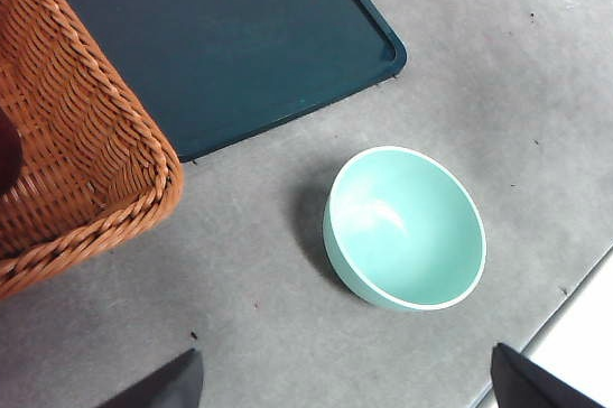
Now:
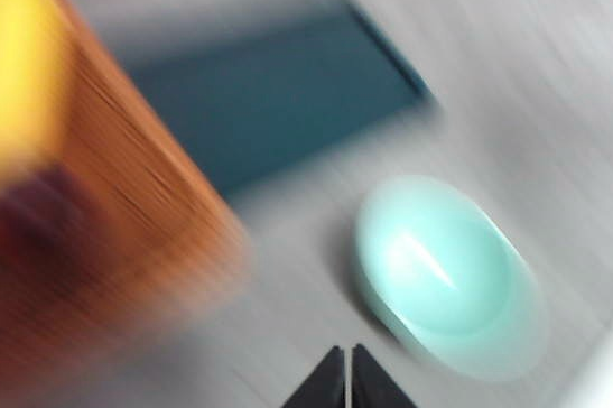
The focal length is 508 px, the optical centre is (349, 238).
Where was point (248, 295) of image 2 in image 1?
[202, 248]
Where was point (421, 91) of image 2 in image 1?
[398, 49]
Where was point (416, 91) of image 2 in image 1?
[392, 48]
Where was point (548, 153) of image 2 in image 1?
[522, 123]
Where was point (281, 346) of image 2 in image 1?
[236, 303]
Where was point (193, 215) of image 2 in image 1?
[143, 156]
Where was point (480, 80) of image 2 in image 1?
[459, 43]
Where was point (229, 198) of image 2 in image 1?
[186, 145]
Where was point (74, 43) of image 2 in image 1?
out of view
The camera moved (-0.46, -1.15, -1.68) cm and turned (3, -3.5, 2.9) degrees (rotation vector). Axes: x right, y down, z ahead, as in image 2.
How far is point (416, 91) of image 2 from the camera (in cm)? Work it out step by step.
In image 1: (392, 48)
Lens distortion: small
With the camera's turn undone = (392, 48) rotated by (-3, 3.5, -2.9) degrees = (413, 74)
Disparity in y = 74 - 91 = -17 px
Pixels from centre = 74 - 238 = -164 px
Depth = (focal length · move down - pixels from centre · move ahead) / disparity = (508 · (-1.15) - (-164) · (-1.68)) / (-17) = (-584.2 - 275.52) / (-17) = -859.72 / (-17) = 50.6 cm
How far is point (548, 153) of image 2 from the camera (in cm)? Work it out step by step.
In image 1: (522, 123)
Lens distortion: small
With the camera's turn undone = (522, 123) rotated by (-3, 3.5, -2.9) degrees = (550, 139)
Disparity in y = 139 - 153 = -14 px
Pixels from centre = 139 - 238 = -99 px
Depth = (focal length · move down - pixels from centre · move ahead) / disparity = (508 · (-1.15) - (-99) · (-1.68)) / (-14) = (-584.2 - 166.32) / (-14) = -750.52 / (-14) = 53.6 cm
